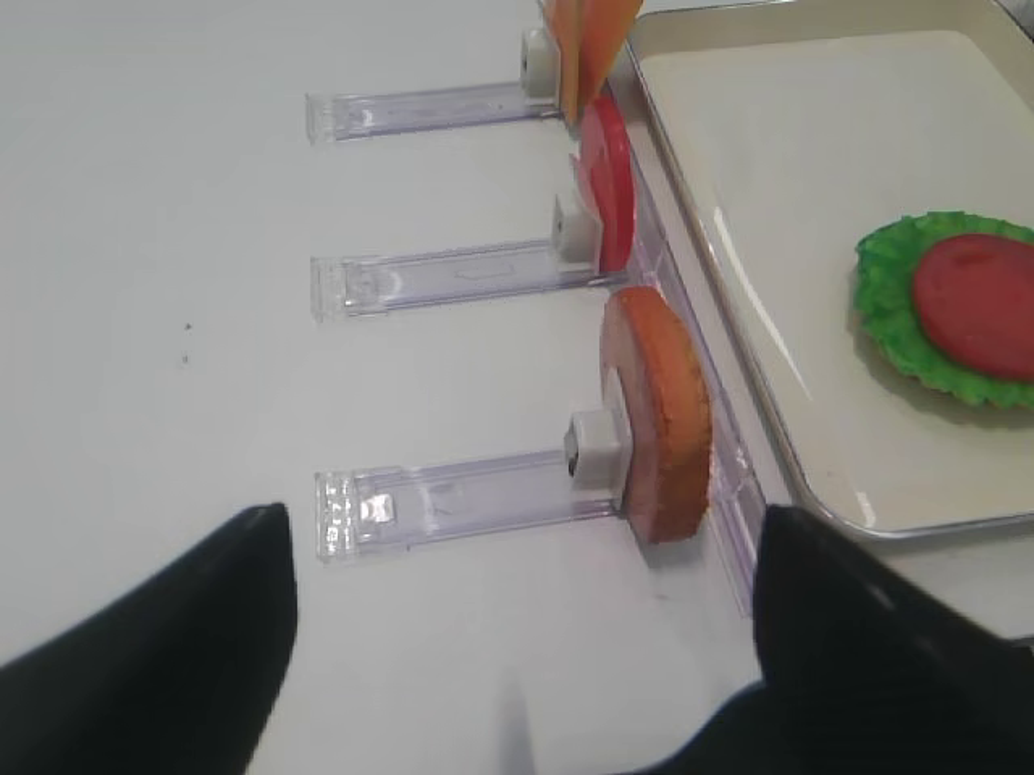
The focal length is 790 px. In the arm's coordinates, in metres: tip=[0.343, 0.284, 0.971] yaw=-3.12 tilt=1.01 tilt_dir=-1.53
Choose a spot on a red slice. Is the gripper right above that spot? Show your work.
Red slice: pixel (975, 278)
Going straight down, the gripper lands at: (543, 762)
Offset right in the image ≈ 0.208 m
Offset up in the image ≈ 0.197 m
Image right, in the arm's axes = (cos(yaw), sin(yaw)) = (cos(-3.12), sin(-3.12)) = (-1.000, -0.022)
Image up, in the arm's axes = (-sin(yaw), cos(yaw)) = (0.022, -1.000)
Move = offset right × image right + offset up × image up = 0.208 × (-1.000, -0.022) + 0.197 × (0.022, -1.000) = (-0.204, -0.202) m
Goal = tip + move = (0.343, 0.284) + (-0.204, -0.202) = (0.139, 0.082) m
Distance to move = √((-0.204)² + (-0.202)²) = 0.287 m
Lined up (within 0.02 m)? 0.287 ≥ 0.02, so no
